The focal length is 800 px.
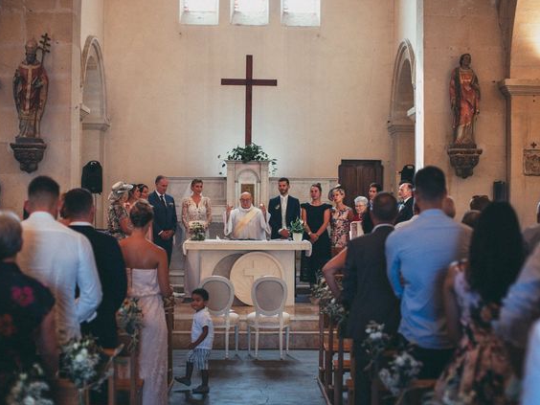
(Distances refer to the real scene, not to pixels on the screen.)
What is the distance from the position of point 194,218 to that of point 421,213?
748 centimetres

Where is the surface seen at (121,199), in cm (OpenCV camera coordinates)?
(-166, -3, 892)

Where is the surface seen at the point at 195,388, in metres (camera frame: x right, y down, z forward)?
(-0.63, 1.57, 6.72)

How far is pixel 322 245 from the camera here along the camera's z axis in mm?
11199

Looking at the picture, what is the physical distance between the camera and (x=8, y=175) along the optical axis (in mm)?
9983

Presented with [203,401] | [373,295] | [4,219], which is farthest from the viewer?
[203,401]

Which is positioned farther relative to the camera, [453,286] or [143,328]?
[143,328]

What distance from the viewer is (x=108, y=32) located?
1524 centimetres

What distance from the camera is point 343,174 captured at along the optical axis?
602 inches

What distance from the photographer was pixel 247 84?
14972 mm

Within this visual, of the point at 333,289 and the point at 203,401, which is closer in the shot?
the point at 333,289

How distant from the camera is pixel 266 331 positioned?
28.7 feet

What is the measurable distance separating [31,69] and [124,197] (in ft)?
7.28

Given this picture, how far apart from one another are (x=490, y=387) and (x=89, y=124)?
12.8m

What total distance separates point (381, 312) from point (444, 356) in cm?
80

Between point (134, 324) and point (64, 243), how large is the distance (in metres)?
1.17

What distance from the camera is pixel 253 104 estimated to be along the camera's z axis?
15438 millimetres

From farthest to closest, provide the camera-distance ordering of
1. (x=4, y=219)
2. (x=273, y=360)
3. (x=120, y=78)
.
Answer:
(x=120, y=78) > (x=273, y=360) > (x=4, y=219)

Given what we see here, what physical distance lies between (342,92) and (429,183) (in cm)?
1175

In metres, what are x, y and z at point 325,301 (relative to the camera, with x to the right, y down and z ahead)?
(0.44, 0.79, 6.37)

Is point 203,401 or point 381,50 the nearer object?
point 203,401

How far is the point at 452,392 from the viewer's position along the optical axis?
9.33ft

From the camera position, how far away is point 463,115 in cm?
973
